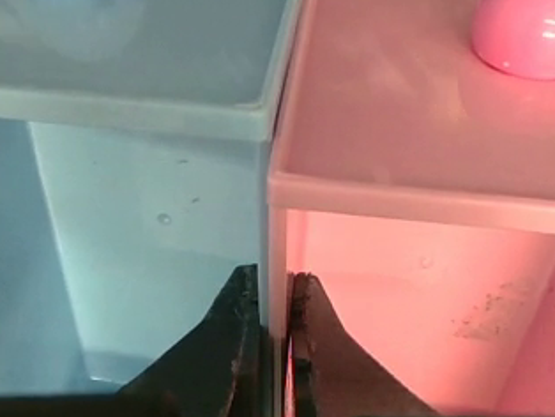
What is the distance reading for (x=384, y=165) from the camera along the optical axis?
82 mm

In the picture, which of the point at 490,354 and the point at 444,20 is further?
the point at 490,354

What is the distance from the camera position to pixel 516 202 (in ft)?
0.253

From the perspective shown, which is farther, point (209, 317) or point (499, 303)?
point (499, 303)

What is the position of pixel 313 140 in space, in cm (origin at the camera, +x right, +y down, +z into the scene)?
(0.5, -0.8, 8.5)

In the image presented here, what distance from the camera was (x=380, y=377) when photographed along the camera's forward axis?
90 mm

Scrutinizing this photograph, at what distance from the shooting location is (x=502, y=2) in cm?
9.7

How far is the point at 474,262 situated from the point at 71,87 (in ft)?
0.399

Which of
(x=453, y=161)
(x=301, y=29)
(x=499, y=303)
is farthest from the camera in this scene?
(x=499, y=303)

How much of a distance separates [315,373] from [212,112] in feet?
0.116

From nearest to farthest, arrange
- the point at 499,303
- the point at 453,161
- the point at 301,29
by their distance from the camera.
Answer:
1. the point at 453,161
2. the point at 301,29
3. the point at 499,303

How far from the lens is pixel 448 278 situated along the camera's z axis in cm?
18.1

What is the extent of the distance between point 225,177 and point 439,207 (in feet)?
0.356

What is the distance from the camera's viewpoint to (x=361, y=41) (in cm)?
10.5

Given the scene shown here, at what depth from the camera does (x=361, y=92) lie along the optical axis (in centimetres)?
9.4

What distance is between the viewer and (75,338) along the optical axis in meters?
0.228

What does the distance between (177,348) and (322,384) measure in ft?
0.078

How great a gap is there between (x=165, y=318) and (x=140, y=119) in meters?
0.146

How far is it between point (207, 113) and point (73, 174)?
114 mm

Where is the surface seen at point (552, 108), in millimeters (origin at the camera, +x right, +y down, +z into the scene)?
(37, -14, 92)

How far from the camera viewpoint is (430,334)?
0.197 m

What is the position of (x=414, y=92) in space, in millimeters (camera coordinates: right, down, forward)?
(19, -16, 94)
